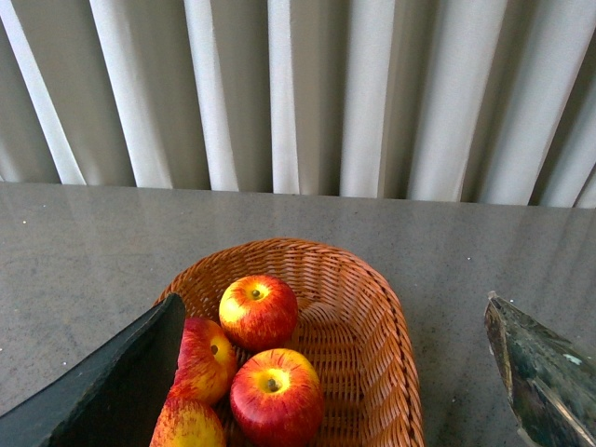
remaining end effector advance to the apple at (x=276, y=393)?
0.09 meters
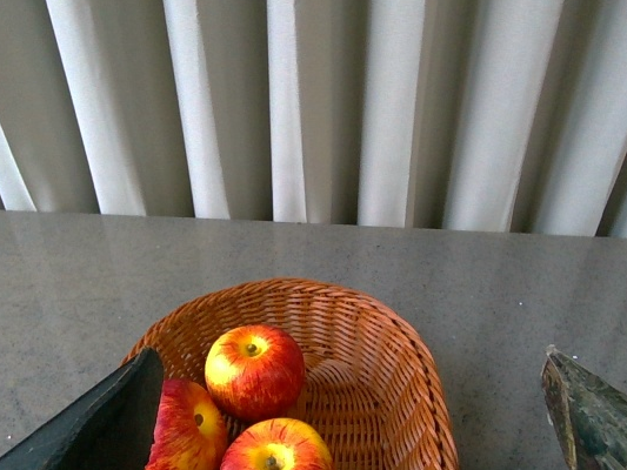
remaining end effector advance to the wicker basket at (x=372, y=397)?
0.20 meters
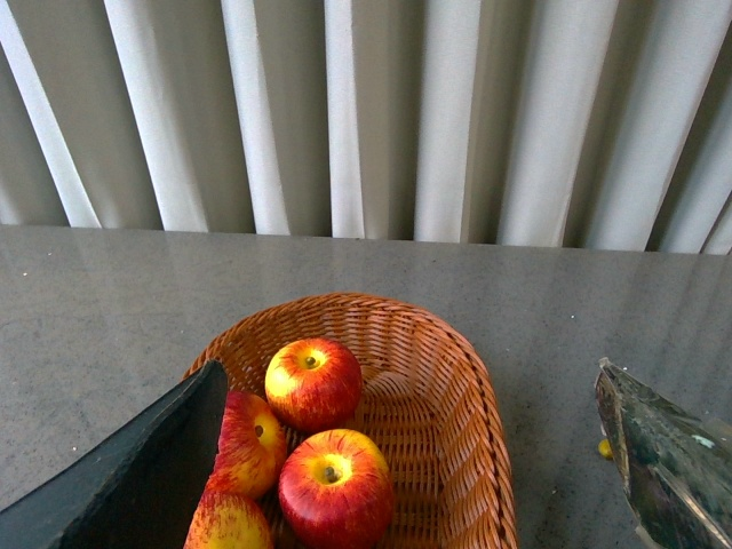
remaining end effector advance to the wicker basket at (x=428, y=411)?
0.20 meters
